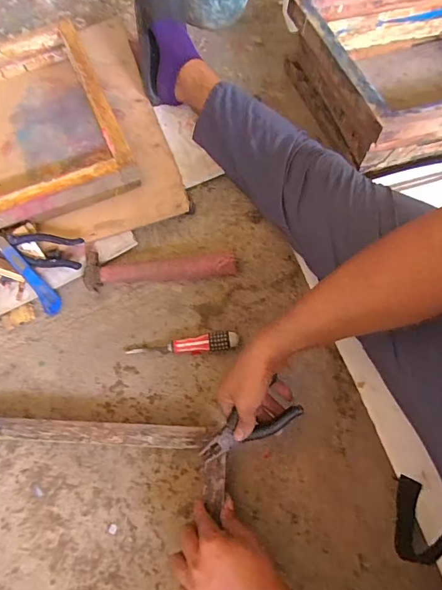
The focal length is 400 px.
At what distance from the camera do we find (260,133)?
0.666 meters

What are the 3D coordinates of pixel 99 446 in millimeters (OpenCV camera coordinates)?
(-180, 221, 589)

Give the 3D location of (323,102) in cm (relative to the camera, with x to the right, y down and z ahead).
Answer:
(19.9, -37.9, 78.5)

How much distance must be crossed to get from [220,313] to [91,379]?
0.232 meters

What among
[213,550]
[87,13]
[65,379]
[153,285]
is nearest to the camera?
[213,550]

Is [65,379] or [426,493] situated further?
[65,379]

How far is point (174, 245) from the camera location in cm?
72.7

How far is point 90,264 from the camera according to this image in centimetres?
66.9

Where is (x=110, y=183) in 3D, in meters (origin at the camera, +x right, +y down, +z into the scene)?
(-0.196, -0.197, 0.683)

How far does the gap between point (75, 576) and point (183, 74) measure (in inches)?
33.01

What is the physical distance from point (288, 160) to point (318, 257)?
176mm

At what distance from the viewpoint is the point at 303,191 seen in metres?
0.575

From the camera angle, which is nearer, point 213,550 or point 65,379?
point 213,550

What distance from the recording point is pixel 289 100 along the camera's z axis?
86.7cm

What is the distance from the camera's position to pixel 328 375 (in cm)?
63.5

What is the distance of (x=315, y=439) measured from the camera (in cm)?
60.5

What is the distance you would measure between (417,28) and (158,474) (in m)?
0.998

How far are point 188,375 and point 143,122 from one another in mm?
528

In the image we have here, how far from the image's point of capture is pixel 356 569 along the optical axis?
0.542m

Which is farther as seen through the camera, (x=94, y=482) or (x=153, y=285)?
(x=153, y=285)

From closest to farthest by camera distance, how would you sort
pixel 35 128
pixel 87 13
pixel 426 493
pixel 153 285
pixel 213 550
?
pixel 213 550, pixel 426 493, pixel 153 285, pixel 35 128, pixel 87 13

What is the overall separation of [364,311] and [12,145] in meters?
0.734

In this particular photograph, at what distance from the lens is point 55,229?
70.6 cm
